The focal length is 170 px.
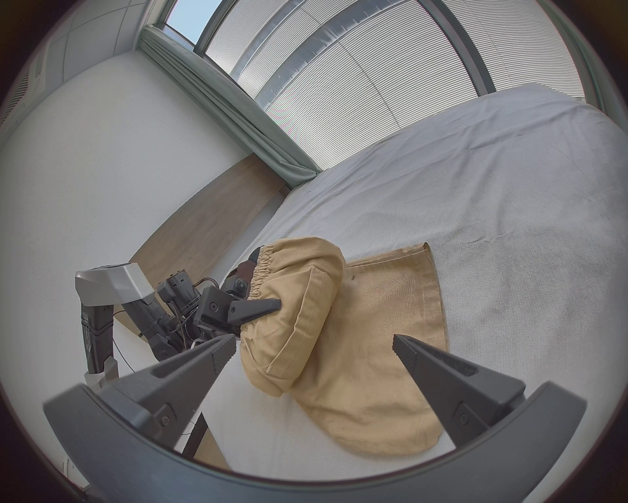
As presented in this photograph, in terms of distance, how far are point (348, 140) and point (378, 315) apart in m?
1.243

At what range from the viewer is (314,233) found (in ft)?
1.791

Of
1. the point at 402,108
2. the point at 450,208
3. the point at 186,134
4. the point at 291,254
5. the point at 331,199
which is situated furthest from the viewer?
the point at 186,134

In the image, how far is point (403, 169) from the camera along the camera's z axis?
448mm

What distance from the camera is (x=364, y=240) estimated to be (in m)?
0.354

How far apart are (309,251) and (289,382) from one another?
0.495ft

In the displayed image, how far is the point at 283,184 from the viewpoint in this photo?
141.4 cm

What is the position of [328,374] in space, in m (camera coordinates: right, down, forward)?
(0.022, 0.169, 0.203)

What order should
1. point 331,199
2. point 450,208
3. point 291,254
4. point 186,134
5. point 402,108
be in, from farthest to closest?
point 186,134 → point 402,108 → point 331,199 → point 450,208 → point 291,254

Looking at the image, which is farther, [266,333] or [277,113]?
[277,113]

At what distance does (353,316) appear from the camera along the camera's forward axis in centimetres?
25.2

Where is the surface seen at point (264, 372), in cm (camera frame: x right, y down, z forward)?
(-4.9, 12.0, 14.5)

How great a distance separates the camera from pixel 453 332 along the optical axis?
141 millimetres

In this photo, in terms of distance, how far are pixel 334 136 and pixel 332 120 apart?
12.1cm

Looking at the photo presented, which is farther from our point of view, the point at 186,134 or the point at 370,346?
the point at 186,134

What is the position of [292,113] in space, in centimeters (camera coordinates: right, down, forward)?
(-15.0, -100.7, 101.3)

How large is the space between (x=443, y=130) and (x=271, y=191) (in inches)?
47.37

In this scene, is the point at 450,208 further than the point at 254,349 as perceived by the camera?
Yes

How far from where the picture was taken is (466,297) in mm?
153

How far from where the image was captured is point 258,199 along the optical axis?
122.9cm

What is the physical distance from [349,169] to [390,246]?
664 mm

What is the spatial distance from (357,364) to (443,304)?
13.2cm

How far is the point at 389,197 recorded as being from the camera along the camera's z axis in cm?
39.9
